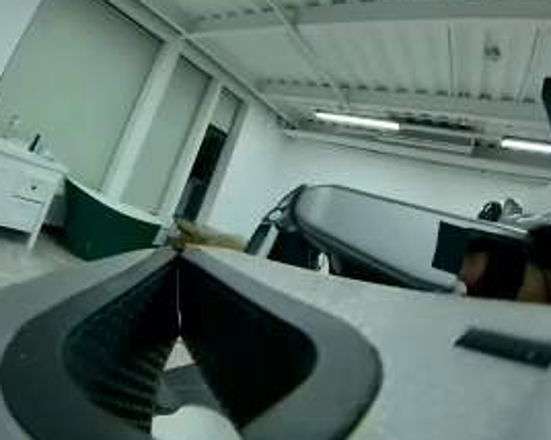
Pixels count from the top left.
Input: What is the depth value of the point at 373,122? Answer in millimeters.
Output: Maybe 3903 mm.
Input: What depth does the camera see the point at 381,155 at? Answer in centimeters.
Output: That's 500.4 cm.
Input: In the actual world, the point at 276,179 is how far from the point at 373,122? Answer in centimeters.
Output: 229.8 cm
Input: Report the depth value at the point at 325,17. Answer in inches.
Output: 87.2 in from the camera.
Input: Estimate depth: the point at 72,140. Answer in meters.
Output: 2.635 m, roughly.
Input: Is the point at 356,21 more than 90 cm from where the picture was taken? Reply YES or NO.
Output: YES
